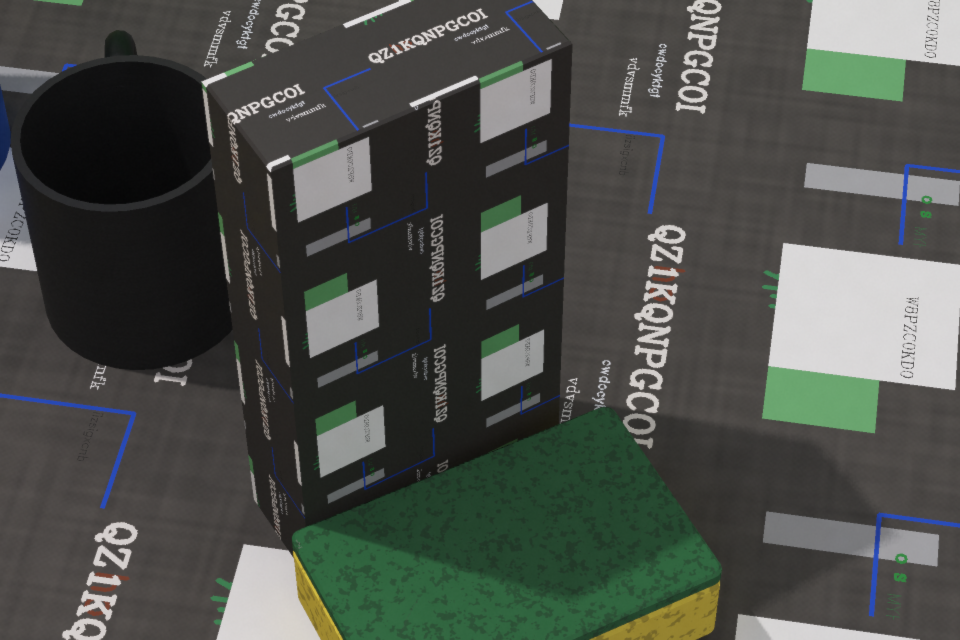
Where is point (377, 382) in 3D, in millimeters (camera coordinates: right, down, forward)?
(-29, 18, 690)

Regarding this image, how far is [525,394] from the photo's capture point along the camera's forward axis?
0.736 meters

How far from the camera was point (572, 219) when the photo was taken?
844 mm

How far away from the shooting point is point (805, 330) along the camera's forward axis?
2.659 ft

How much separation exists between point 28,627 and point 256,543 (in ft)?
0.244

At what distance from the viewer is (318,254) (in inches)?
25.05

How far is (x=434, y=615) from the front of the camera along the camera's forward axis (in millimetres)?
698

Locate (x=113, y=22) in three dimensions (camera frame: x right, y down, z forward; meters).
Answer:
(-0.138, -0.112, 0.909)

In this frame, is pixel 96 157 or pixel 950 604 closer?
pixel 950 604

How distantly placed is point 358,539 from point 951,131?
291 mm

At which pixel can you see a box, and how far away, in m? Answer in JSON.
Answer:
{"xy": [393, 246], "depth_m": 0.651}

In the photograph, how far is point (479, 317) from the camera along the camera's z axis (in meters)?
0.695

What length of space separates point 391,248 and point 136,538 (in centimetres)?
16.0

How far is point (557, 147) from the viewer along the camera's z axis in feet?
2.167

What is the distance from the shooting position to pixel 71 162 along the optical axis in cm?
80.6

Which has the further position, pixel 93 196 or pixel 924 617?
pixel 93 196

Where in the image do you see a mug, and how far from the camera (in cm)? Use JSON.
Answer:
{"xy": [129, 254], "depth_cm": 75.7}

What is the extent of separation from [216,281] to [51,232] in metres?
0.058
